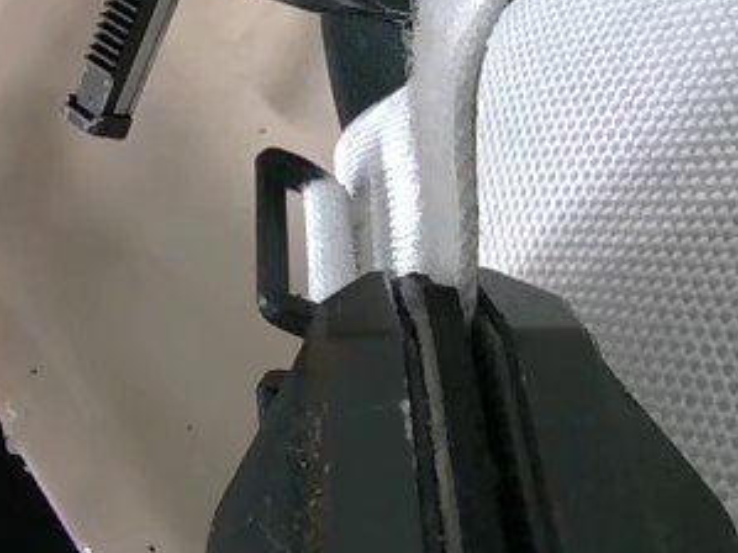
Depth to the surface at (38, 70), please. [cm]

32.3 cm

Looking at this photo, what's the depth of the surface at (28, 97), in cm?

32.6 cm

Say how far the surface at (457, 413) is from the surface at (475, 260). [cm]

1.9 cm

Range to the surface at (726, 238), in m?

0.117 m

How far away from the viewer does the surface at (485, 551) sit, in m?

0.062 m

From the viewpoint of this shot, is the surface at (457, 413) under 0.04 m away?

No

